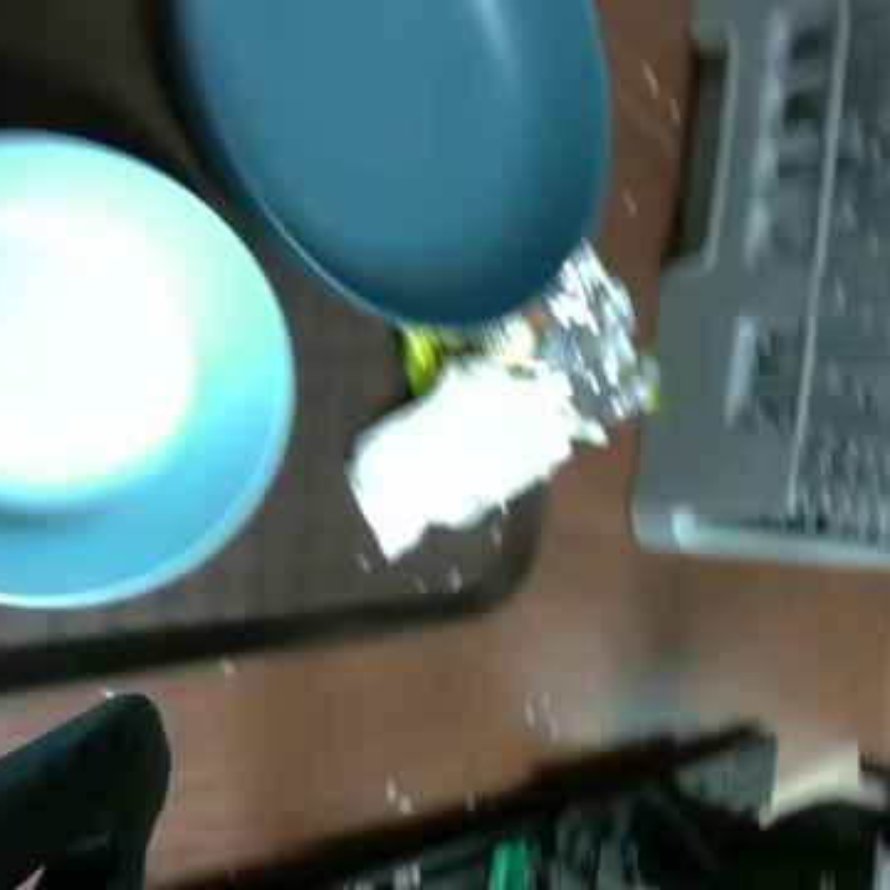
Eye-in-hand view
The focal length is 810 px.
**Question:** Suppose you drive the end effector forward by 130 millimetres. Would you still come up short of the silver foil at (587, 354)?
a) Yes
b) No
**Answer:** a

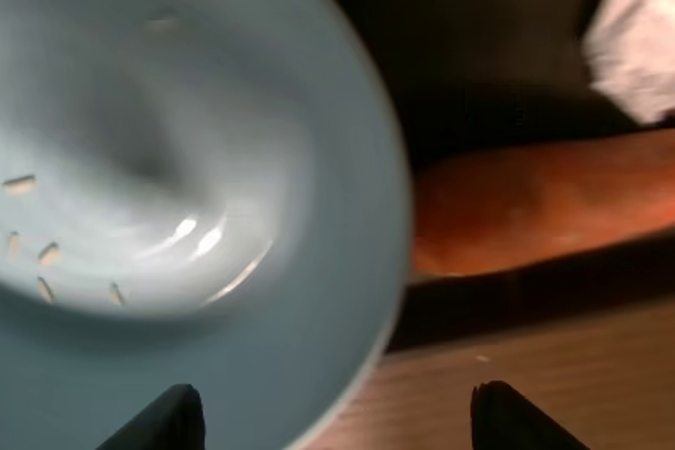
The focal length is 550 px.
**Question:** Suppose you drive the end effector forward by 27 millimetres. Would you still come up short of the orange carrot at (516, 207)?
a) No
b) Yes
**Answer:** b

